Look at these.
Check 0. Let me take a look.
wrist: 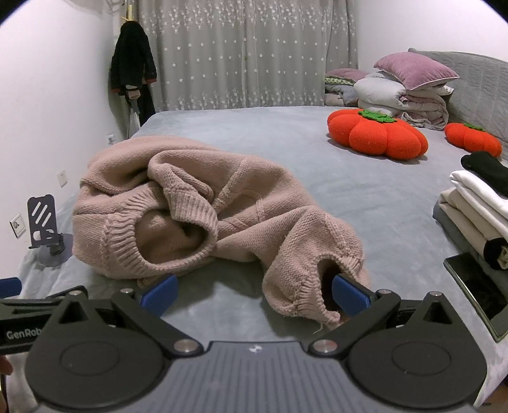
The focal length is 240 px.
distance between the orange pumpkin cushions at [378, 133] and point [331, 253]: 1.9 feet.
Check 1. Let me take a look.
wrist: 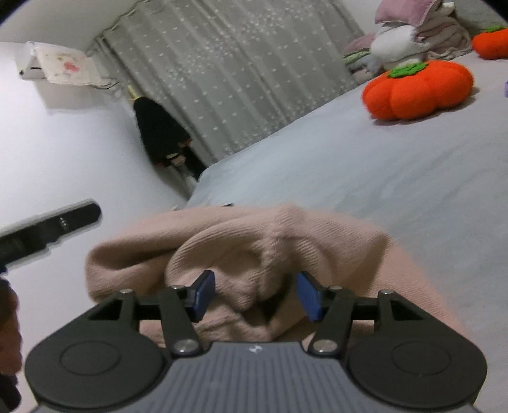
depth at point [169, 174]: 8.2 feet.
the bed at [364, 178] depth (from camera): 1.3 feet.
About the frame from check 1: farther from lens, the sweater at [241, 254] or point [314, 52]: Point [314, 52].
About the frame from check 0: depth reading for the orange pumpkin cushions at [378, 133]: 2.0 feet.
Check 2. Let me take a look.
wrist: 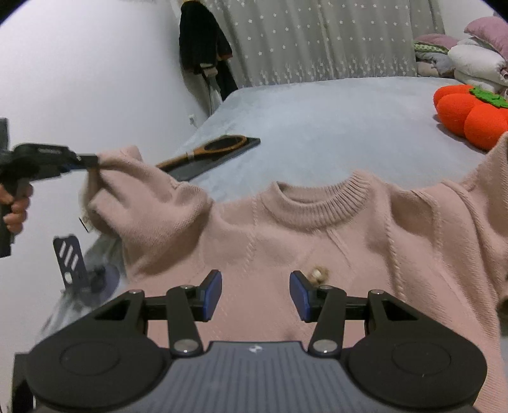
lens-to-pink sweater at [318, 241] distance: 0.9 feet.
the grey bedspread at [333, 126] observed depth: 1.8 feet.
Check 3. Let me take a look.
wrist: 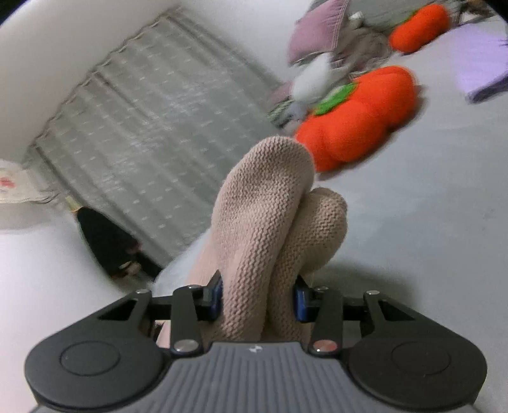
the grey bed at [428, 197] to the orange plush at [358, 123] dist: 0.8 feet.
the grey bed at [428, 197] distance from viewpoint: 0.7 feet.
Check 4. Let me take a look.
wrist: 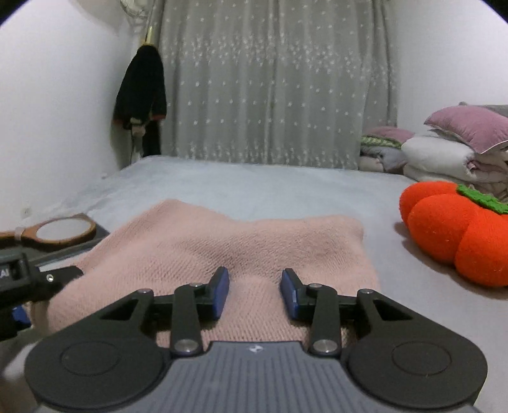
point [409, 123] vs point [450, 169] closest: Point [450, 169].
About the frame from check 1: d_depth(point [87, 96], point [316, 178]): 3.5 feet.
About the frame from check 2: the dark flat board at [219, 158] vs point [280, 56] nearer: The dark flat board at [219, 158].
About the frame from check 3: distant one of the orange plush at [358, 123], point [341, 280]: The orange plush at [358, 123].
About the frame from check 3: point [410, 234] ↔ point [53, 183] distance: 9.5 feet.
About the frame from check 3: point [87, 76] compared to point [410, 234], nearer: Point [410, 234].
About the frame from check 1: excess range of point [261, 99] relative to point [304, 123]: 3.4 feet.
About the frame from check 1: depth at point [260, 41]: 6.2 feet.
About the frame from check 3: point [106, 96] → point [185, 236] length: 5.9 feet.
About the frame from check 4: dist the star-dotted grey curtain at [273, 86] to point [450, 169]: 5.3 feet.
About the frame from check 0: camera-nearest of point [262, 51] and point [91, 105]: Point [91, 105].
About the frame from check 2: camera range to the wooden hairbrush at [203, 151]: 2.0 feet.
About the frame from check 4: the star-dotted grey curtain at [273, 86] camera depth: 6.2 feet.
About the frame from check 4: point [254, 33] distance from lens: 5.5 feet.
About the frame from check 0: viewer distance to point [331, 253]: 0.7 feet.
